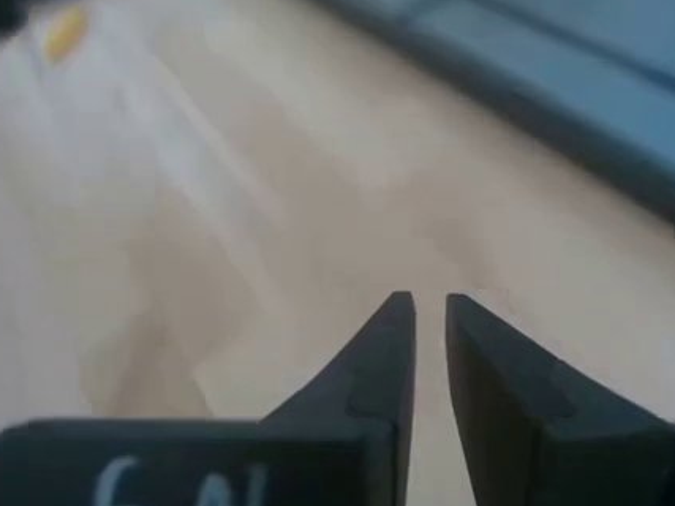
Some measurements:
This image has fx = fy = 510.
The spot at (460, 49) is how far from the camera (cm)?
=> About 37.3 cm
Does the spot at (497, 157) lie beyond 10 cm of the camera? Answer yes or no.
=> Yes
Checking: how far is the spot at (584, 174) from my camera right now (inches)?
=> About 11.4 in
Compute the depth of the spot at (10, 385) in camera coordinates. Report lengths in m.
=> About 0.275 m
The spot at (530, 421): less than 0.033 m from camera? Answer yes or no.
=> No
